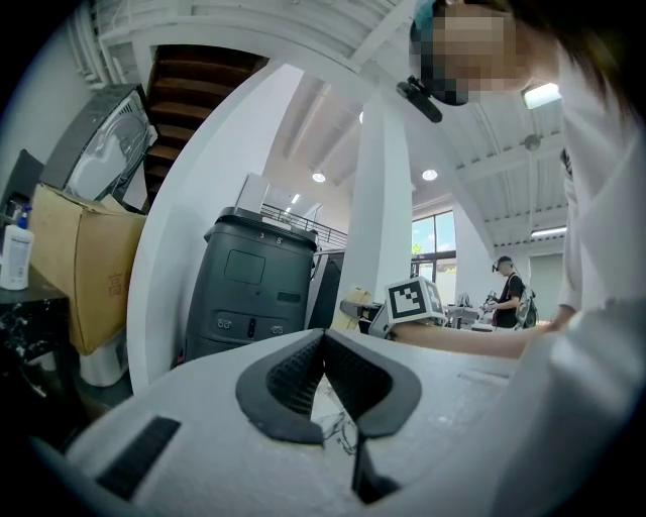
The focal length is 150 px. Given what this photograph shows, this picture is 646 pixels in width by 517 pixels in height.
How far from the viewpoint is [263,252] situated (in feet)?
2.128

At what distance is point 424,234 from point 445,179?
15.507 feet

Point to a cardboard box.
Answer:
(86, 269)

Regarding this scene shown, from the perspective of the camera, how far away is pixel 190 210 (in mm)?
555

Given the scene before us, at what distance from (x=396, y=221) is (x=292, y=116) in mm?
5843

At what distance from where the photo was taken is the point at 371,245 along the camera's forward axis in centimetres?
59.1

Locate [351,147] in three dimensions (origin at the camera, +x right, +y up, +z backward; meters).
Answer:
(1.027, 4.000, -4.923)

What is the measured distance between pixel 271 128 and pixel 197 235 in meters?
1.932

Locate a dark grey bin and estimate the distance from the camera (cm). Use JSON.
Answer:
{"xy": [252, 293], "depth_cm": 60.8}

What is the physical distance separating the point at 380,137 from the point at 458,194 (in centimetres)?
195.0

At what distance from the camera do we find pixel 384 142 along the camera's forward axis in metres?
0.656

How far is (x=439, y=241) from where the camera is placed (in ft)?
16.407

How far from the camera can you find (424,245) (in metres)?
5.470

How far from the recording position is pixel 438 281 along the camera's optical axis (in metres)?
4.810

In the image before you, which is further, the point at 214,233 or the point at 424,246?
the point at 424,246

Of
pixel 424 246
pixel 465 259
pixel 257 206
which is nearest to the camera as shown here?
pixel 257 206

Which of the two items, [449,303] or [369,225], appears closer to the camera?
[369,225]

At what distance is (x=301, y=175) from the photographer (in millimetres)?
5874

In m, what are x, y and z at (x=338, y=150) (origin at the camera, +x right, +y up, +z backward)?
(0.556, 3.991, -5.127)
